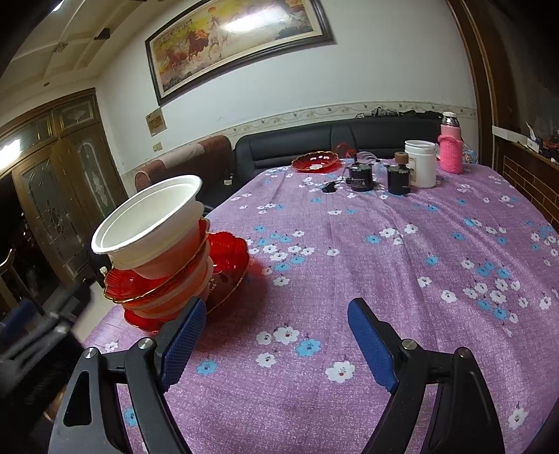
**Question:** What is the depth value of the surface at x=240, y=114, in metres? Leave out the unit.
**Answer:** 1.69

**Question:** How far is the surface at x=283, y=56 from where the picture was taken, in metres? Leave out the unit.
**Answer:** 1.27

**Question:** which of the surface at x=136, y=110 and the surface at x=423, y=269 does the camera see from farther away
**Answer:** surface at x=136, y=110

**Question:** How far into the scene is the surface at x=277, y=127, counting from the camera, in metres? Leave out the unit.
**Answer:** 1.68

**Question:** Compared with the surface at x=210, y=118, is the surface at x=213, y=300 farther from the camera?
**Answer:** Nope.

